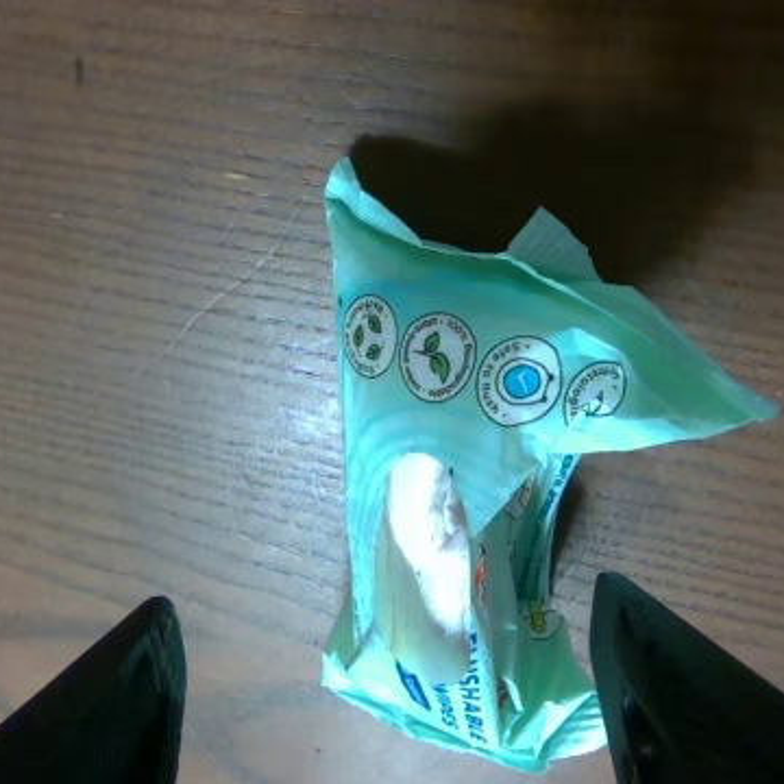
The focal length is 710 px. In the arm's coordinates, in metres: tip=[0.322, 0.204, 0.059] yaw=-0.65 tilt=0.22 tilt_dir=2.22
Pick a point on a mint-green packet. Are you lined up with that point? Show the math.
Mint-green packet: at (515, 362)
Going straight down, the gripper lands at: (400, 535)
Error right in the picture ≈ 0.017 m
Error up in the picture ≈ 0.033 m
Picture right, in the arm's axes = (cos(yaw), sin(yaw)) = (cos(-0.65), sin(-0.65)) = (0.796, -0.605)
Picture up, in the arm's axes = (-sin(yaw), cos(yaw)) = (0.605, 0.796)
Move = error right × picture right + error up × picture up = 0.017 × (0.796, -0.605) + 0.033 × (0.605, 0.796) = (0.033, 0.016) m
New position = tip + move = (0.322, 0.204) + (0.033, 0.016) = (0.355, 0.220) m
Distance to move = √(0.033² + 0.016²) = 0.037 m
Lined up (within 0.02 m)? 0.037 ≥ 0.02, so no
